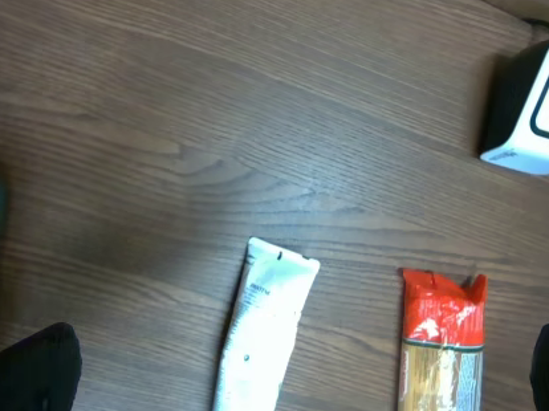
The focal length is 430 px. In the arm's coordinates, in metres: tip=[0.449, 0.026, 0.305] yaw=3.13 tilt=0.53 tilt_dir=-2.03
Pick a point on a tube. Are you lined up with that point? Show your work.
Tube: at (280, 272)
Where the gripper would land: (213, 238)
Error right in the picture ≈ 0.059 m
Error up in the picture ≈ -0.029 m
Picture right, in the arm's axes = (cos(yaw), sin(yaw)) = (cos(3.13), sin(3.13)) = (-1.000, 0.012)
Picture up, in the arm's axes = (-sin(yaw), cos(yaw)) = (-0.012, -1.000)
Move = error right × picture right + error up × picture up = 0.059 × (-1.000, 0.012) + (-0.029) × (-0.012, -1.000) = (-0.059, 0.030) m
New position = tip + move = (0.449, 0.026) + (-0.059, 0.030) = (0.390, 0.056) m
Length of the move = √((-0.059)² + 0.030²) = 0.066 m
Lined up (within 0.02 m)? 0.066 ≥ 0.02, so no
